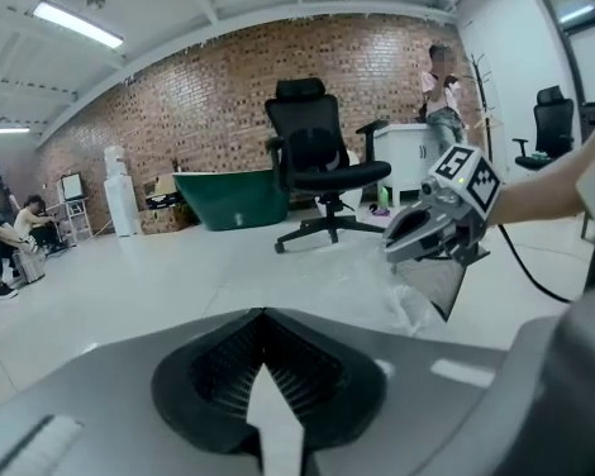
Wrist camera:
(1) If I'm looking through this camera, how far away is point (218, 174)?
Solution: Approximately 1.54 m
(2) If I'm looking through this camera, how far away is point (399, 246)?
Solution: Approximately 0.25 m
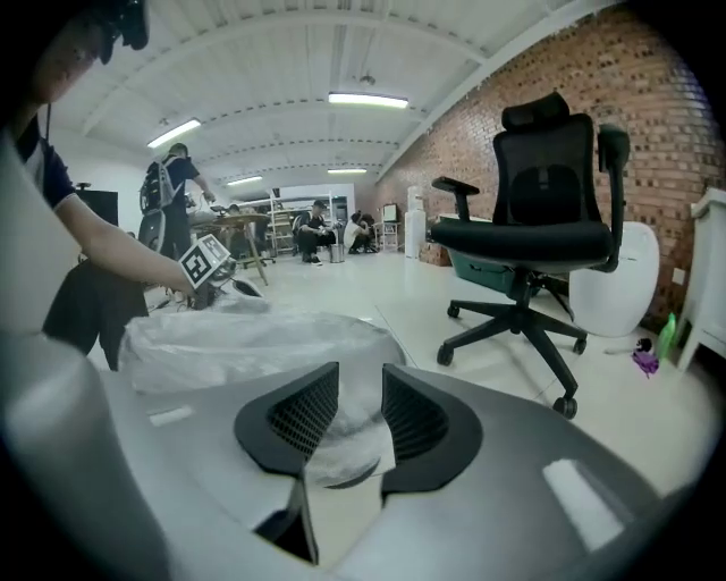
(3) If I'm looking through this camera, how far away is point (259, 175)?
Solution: Approximately 4.38 m
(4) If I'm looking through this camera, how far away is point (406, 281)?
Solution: Approximately 1.54 m
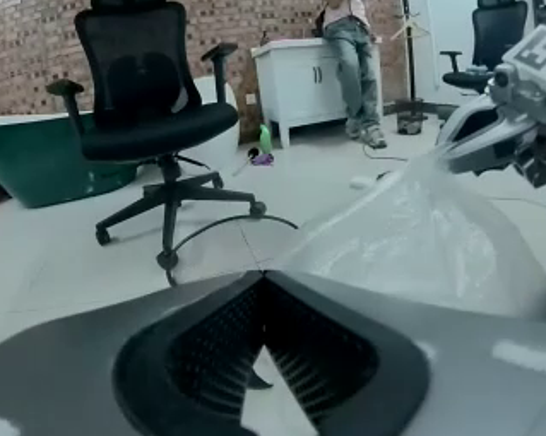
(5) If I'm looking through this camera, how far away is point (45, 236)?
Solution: Approximately 1.06 m
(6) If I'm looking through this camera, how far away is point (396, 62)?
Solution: Approximately 2.39 m
